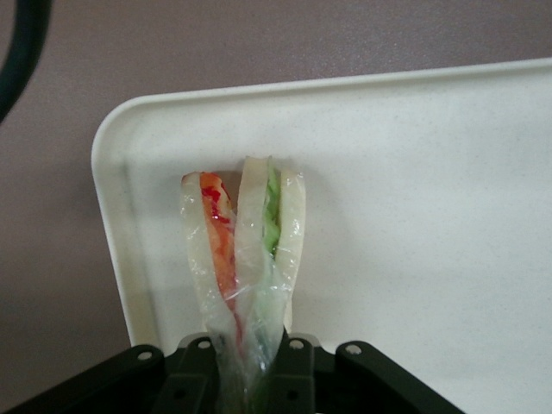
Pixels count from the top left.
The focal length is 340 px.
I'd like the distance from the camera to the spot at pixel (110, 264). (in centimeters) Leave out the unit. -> 19.1
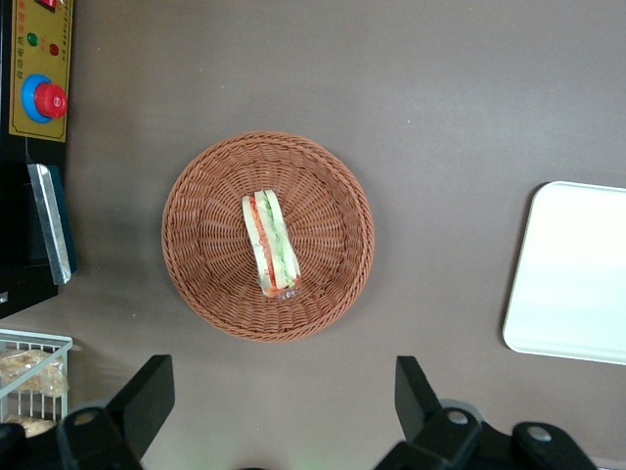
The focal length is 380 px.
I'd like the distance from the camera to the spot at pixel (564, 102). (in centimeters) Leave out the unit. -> 52.3
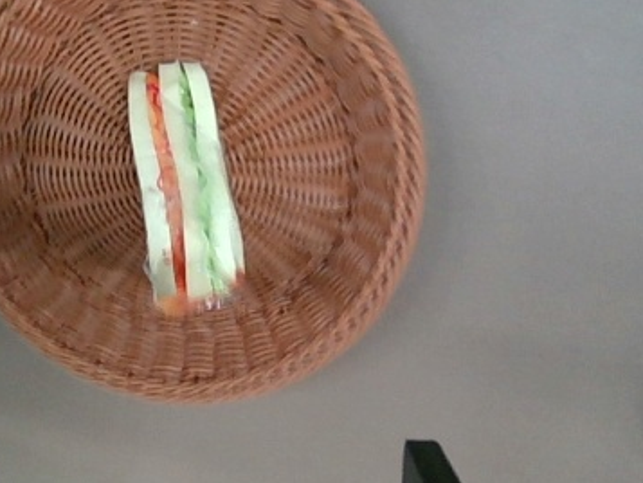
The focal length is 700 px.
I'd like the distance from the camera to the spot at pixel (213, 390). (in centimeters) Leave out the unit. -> 45.3
